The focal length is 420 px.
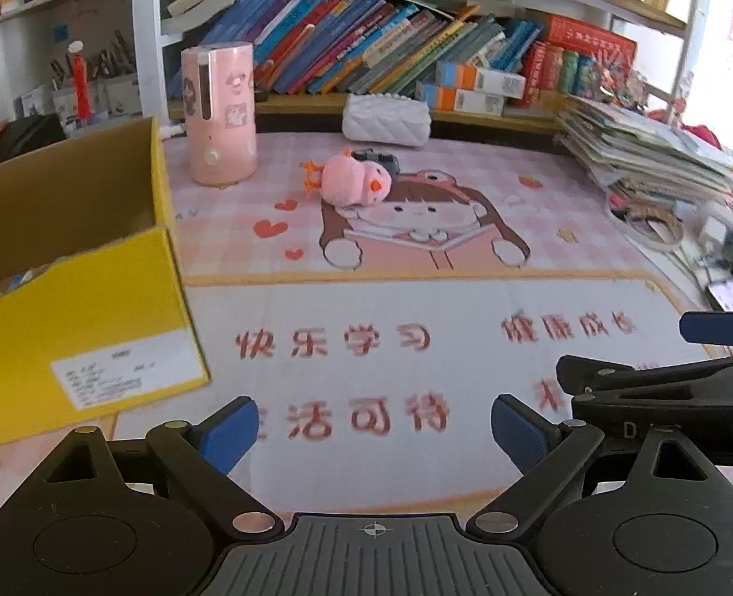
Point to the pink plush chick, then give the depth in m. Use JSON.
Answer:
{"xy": [355, 183], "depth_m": 0.408}

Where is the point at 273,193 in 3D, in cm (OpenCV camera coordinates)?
(-10.4, -11.7, 44.8)

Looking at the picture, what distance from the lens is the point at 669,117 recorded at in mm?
592

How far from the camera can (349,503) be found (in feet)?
0.661

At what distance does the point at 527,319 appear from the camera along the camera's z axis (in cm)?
32.0

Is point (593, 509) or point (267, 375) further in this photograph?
point (267, 375)

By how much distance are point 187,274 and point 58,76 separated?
0.778 m

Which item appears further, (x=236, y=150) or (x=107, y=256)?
(x=236, y=150)

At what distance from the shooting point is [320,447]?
0.744 ft

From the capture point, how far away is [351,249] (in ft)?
1.230

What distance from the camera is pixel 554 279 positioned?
365 mm

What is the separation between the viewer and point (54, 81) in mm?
637

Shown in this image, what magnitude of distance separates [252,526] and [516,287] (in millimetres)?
333

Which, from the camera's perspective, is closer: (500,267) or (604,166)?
(500,267)

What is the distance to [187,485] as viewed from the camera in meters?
0.069

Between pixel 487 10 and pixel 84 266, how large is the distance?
0.762 m

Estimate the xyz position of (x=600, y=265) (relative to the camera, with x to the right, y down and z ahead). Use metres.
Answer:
(0.248, -0.035, 0.391)

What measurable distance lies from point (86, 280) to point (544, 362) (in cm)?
29.8

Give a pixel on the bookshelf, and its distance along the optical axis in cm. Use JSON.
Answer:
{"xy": [375, 45], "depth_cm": 60.6}
